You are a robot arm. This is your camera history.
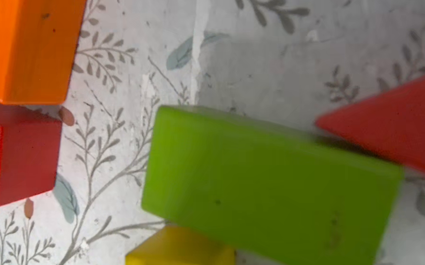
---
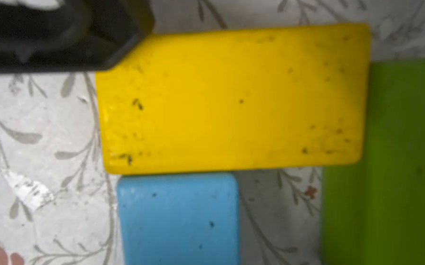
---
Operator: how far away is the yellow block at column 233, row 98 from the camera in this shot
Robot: Close to 6.9 cm.
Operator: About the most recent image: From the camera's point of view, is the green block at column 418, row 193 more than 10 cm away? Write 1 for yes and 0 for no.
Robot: 0
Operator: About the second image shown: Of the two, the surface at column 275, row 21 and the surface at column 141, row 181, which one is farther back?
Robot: The more distant is the surface at column 275, row 21.
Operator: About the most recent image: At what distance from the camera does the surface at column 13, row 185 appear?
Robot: Estimated at 9.9 cm.
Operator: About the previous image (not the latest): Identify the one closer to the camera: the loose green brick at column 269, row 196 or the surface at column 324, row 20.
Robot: The nearer one is the loose green brick at column 269, row 196.
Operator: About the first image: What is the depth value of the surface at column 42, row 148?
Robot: The surface at column 42, row 148 sits about 12.8 cm away.
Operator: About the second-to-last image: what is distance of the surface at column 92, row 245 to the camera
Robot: About 13.6 cm from the camera.
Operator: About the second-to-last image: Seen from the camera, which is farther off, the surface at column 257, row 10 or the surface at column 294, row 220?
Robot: I think the surface at column 257, row 10.
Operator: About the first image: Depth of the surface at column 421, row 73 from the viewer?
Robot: 9.3 cm, roughly.
